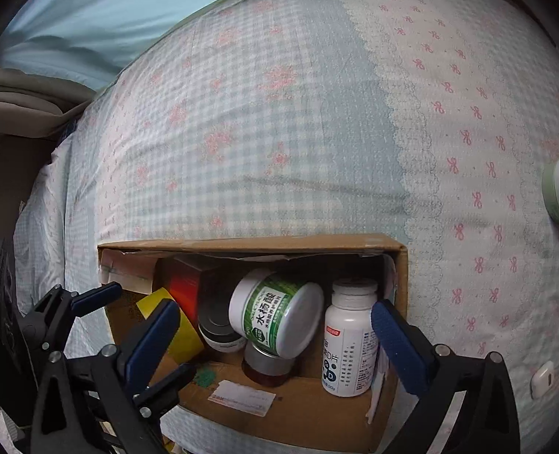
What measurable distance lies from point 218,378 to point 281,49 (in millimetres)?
408

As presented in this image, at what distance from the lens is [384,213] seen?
0.614ft

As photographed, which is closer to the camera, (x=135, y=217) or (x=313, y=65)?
(x=313, y=65)

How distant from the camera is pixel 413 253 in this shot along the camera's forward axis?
178 mm

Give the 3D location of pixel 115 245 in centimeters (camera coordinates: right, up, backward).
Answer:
(-17.2, -1.7, -19.2)

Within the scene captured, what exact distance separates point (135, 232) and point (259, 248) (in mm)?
305

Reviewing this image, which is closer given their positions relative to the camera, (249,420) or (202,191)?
(249,420)

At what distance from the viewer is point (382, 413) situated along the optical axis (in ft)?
0.324

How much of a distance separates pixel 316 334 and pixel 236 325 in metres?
0.082

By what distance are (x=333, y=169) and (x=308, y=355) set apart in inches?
7.38

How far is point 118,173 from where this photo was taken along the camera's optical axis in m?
0.361

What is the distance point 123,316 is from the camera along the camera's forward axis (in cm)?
23.1

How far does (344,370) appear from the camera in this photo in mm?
155

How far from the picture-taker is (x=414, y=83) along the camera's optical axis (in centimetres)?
16.8

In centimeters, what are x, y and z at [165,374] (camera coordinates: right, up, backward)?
(-14.1, -18.1, -21.0)

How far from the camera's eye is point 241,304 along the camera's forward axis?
0.564 ft
